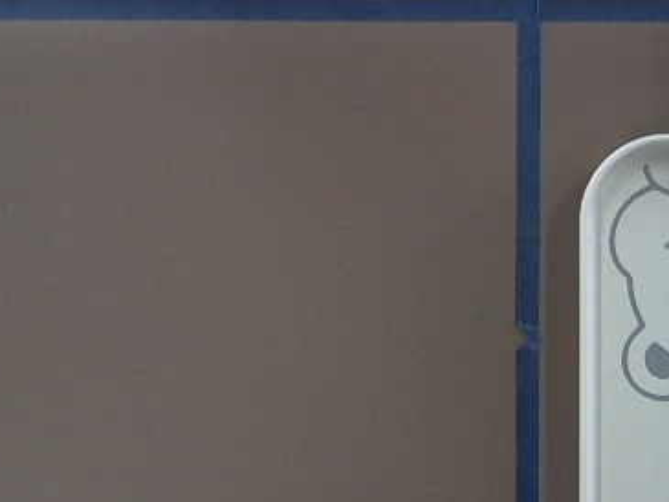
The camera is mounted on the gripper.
<question>Distance of the spot at (44, 200) from the lens?
(A) 587 mm (B) 224 mm (C) 362 mm (D) 138 mm</question>
<answer>(C) 362 mm</answer>
<question>The spot at (2, 319) — depth?
(A) 246 mm (B) 165 mm (C) 365 mm</question>
<answer>(C) 365 mm</answer>
<question>Say the depth of the spot at (468, 46).
(A) 579 mm (B) 959 mm (C) 350 mm (D) 211 mm</question>
<answer>(C) 350 mm</answer>
<question>Find the depth of the spot at (22, 306).
(A) 364 mm (B) 627 mm</question>
<answer>(A) 364 mm</answer>
<question>Estimate the camera's range to the spot at (345, 2).
(A) 769 mm (B) 3658 mm (C) 1677 mm (D) 353 mm</question>
<answer>(D) 353 mm</answer>
<question>Give me the range from the camera to the spot at (154, 319).
(A) 237 mm (B) 361 mm (C) 155 mm (D) 102 mm</question>
<answer>(B) 361 mm</answer>
<question>Find the distance between the spot at (15, 374) and the spot at (468, 46).
(A) 352 mm (B) 231 mm (C) 152 mm</question>
<answer>(B) 231 mm</answer>
<question>What's the depth to the spot at (15, 374)?
(A) 171 mm (B) 365 mm (C) 80 mm</question>
<answer>(B) 365 mm</answer>
